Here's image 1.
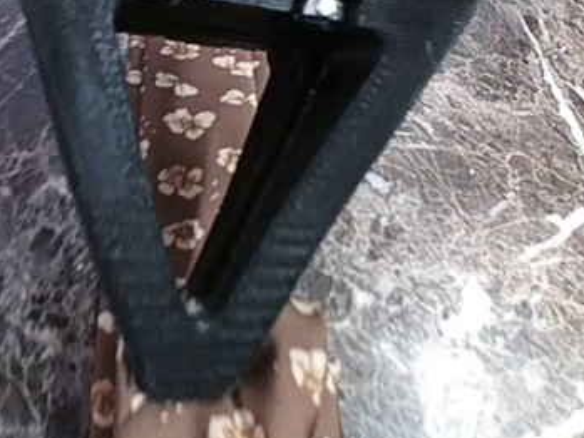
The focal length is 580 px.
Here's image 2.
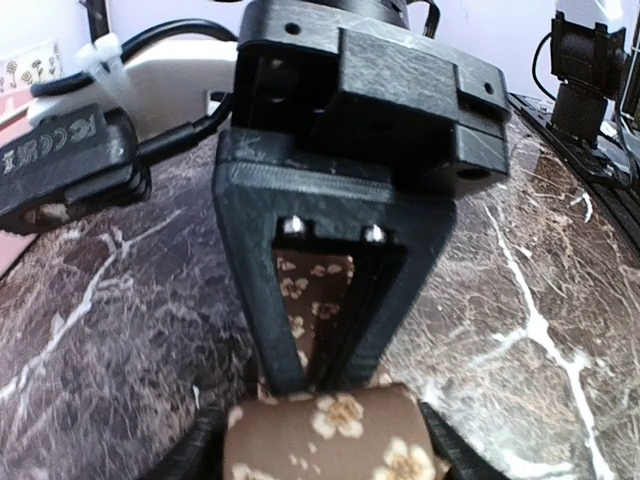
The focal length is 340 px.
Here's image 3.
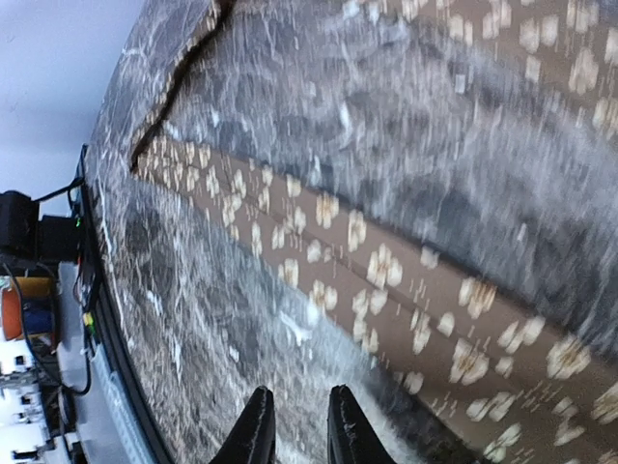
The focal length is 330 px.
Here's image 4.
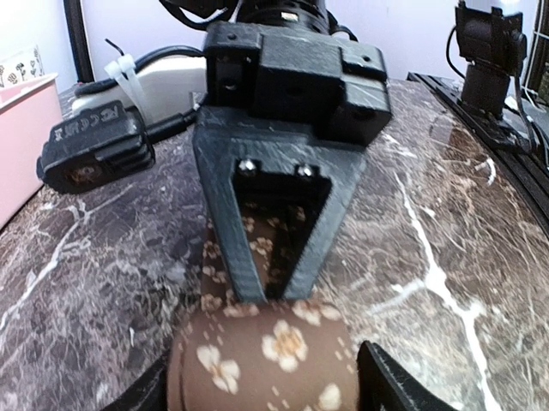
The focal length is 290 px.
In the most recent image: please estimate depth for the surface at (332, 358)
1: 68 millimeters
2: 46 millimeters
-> 1
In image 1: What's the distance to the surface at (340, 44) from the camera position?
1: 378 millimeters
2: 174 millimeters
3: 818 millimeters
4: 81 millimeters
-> 4
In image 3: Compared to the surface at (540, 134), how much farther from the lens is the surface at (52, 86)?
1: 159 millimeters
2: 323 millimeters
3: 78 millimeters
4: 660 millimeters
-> 2
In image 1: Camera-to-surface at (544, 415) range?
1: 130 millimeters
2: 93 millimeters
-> 1
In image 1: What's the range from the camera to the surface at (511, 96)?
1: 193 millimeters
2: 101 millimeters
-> 1
